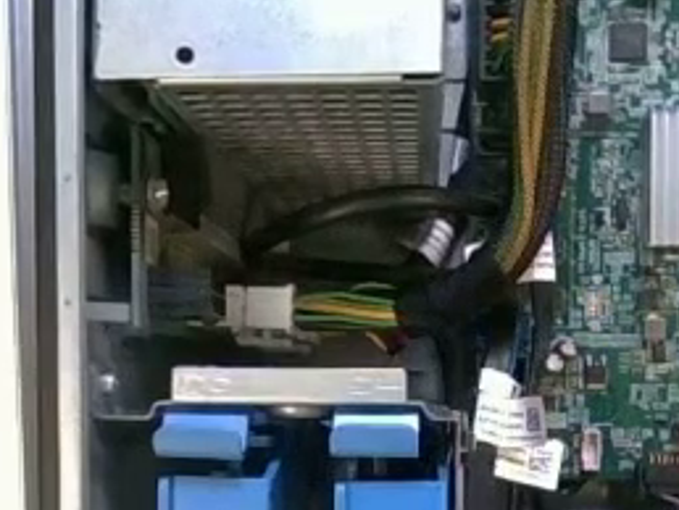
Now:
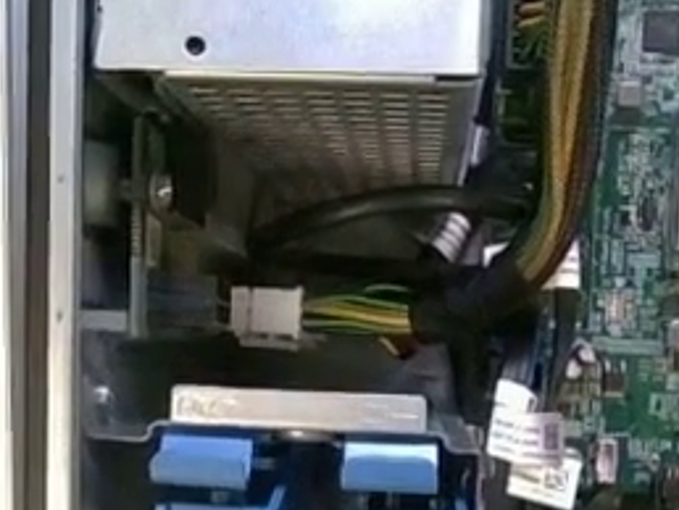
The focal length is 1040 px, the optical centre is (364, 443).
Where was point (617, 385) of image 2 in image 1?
[598, 377]
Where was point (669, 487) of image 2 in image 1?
[653, 473]
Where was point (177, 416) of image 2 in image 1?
[178, 396]
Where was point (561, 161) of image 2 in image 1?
[531, 159]
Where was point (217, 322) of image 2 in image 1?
[213, 313]
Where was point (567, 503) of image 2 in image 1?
[551, 484]
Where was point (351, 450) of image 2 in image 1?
[339, 420]
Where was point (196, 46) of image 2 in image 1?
[185, 55]
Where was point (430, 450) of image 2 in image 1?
[412, 418]
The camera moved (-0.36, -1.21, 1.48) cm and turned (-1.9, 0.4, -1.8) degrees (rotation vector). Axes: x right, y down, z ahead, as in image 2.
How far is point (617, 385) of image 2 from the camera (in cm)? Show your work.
Same point in image 1: (598, 377)
Lens distortion: small
With the camera's turn undone = (598, 377) rotated by (1.9, -0.4, 1.8) degrees = (593, 350)
Parallax in y = 350 − 385 = -35 px
Pixels from centre = 350 − 443 = -93 px
Depth = (focal length × move down − pixels from centre × move ahead) / parallax = (1040 × (-1.21) − (-93) × 1.48) / (-35) = (-1258.4 − (-137.64)) / (-35) = -1120.76 / (-35) = 32.0 cm
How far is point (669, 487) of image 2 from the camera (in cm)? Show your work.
Same point in image 1: (653, 473)
Lens distortion: small
With the camera's turn undone = (653, 473) rotated by (1.9, -0.4, 1.8) degrees = (644, 447)
Parallax in y = 447 − 487 = -40 px
Pixels from centre = 447 − 443 = 4 px
Depth = (focal length × move down − pixels from centre × move ahead) / parallax = (1040 × (-1.21) − 4 × 1.48) / (-40) = (-1258.4 − 5.92) / (-40) = -1264.32 / (-40) = 31.6 cm
